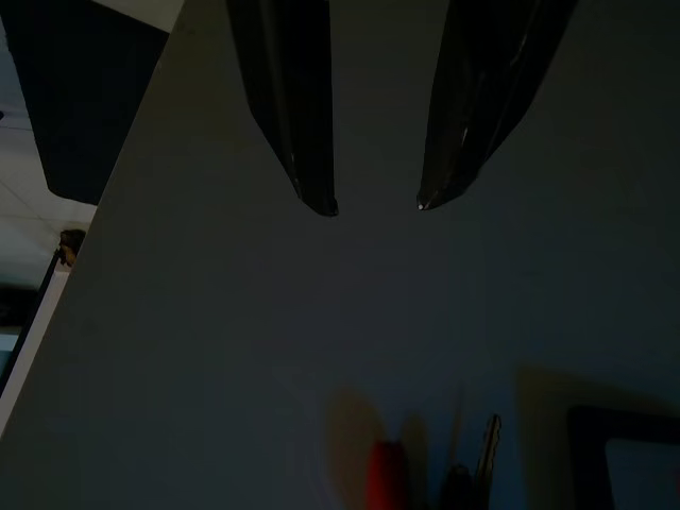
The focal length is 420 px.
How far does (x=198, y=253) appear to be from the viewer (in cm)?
15.7

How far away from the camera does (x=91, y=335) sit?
139 mm

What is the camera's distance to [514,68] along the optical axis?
0.068 m

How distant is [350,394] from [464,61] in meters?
0.105

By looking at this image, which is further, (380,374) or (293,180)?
(380,374)

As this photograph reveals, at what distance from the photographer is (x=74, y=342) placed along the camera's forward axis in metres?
0.137

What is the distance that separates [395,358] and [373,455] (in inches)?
1.26

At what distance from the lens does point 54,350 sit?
0.135 metres

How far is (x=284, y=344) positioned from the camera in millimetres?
145

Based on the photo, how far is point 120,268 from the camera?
0.494 feet

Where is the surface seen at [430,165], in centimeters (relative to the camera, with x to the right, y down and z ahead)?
(2.2, -2.2, 9.8)

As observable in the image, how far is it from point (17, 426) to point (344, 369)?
98 mm

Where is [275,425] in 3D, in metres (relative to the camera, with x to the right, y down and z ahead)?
(-0.019, 0.052, 0.133)

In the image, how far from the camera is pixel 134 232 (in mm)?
158

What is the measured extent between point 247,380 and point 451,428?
0.068m

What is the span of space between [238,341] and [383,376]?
5.0 cm

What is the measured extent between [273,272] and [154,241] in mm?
45

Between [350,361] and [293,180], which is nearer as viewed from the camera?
[293,180]

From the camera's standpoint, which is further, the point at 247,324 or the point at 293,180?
the point at 247,324

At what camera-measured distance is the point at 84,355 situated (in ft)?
0.445

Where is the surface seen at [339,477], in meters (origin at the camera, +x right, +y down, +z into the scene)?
(0.001, 0.066, 0.129)
